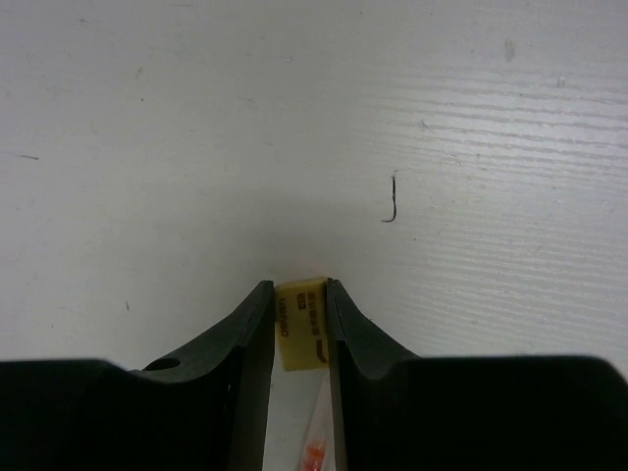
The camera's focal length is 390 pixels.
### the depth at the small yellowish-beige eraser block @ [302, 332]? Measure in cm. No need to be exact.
Roughly 14 cm.

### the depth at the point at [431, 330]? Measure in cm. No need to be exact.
Roughly 15 cm.

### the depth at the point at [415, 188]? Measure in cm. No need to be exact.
Roughly 15 cm.

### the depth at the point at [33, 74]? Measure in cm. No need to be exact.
Roughly 17 cm.

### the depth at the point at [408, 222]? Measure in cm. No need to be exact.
Roughly 15 cm.

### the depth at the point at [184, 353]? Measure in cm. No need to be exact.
Roughly 8 cm.

